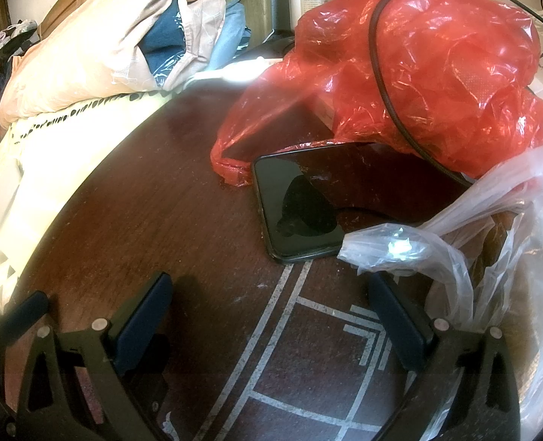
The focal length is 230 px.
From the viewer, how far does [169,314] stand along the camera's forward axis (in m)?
0.11

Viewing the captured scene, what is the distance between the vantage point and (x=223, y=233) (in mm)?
138

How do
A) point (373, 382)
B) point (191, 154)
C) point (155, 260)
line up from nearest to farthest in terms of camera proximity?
point (373, 382) < point (155, 260) < point (191, 154)

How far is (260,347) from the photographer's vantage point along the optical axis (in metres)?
0.10

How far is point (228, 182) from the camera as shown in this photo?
0.16 m

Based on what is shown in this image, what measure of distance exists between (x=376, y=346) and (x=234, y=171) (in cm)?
14.0

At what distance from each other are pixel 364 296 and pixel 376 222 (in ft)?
0.16

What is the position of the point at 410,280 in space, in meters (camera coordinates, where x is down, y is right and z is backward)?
(0.036, 0.081, -0.115)

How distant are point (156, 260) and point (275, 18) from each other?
573 millimetres

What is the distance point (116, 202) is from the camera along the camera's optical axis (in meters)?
0.15

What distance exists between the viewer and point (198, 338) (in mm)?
104

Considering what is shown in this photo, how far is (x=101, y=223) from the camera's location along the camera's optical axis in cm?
14.2

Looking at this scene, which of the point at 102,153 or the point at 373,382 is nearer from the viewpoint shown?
the point at 373,382

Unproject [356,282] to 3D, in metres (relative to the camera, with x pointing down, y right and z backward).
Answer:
(0.034, 0.047, -0.119)

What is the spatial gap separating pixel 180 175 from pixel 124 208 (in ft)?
0.17

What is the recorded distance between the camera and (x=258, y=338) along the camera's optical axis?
0.10 m

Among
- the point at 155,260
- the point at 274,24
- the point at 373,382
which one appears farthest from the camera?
the point at 274,24

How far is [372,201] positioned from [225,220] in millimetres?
96

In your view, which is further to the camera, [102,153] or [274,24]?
[274,24]

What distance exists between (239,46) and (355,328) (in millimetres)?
429

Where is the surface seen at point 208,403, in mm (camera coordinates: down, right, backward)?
(89, -30, -84)

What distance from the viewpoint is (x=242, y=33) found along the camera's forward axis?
29.7cm

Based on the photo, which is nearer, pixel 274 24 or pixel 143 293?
pixel 143 293
